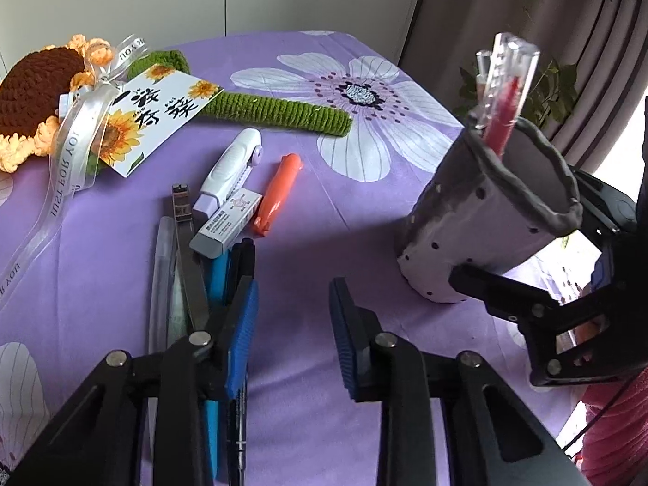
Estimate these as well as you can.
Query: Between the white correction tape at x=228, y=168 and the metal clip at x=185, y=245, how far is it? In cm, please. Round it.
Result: 5
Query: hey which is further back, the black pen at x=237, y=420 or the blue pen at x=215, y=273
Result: blue pen
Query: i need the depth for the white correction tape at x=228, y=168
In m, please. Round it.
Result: 0.17
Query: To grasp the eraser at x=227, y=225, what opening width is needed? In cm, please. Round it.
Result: 2
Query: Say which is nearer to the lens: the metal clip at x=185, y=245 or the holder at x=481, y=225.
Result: holder
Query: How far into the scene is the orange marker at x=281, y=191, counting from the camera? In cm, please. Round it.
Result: 18
